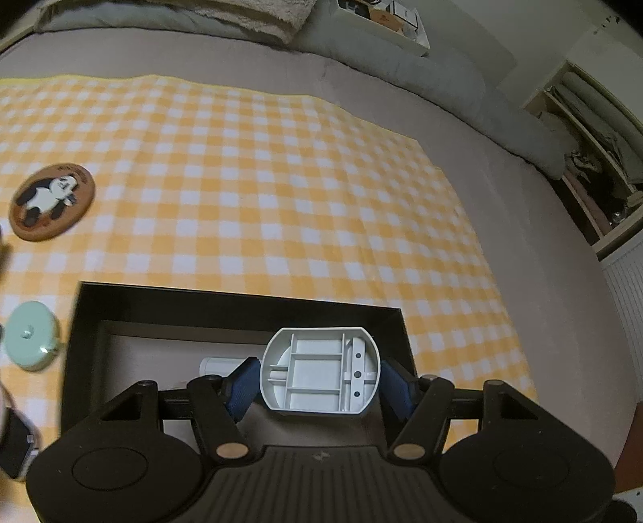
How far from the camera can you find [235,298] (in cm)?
15.9

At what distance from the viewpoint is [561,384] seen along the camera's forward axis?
1.223ft

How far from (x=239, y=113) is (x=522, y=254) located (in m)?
0.58

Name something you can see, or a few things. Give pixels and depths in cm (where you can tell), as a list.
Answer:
- panda coaster [51, 207]
- black box [237, 305]: 16.7 cm
- yellow checked cloth [249, 193]: 28.6 cm
- mint round case [29, 341]

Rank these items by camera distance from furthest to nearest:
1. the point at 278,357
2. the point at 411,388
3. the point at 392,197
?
the point at 392,197 > the point at 278,357 > the point at 411,388

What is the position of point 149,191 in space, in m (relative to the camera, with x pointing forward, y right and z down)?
(0.240, -0.163, -0.098)

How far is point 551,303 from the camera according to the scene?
1.571 feet

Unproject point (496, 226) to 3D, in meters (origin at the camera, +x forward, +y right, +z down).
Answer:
(0.514, 0.350, -0.135)

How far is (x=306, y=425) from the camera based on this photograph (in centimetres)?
19.9

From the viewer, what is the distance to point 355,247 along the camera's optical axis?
0.31 m

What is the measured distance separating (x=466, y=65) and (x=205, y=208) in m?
1.08

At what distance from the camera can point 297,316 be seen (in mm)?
189

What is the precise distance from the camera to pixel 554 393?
354 mm

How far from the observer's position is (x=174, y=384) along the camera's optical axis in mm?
174

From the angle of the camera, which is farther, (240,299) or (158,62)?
(158,62)

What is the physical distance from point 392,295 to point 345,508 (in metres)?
0.26

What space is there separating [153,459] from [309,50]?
853mm

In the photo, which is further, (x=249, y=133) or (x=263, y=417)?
(x=249, y=133)
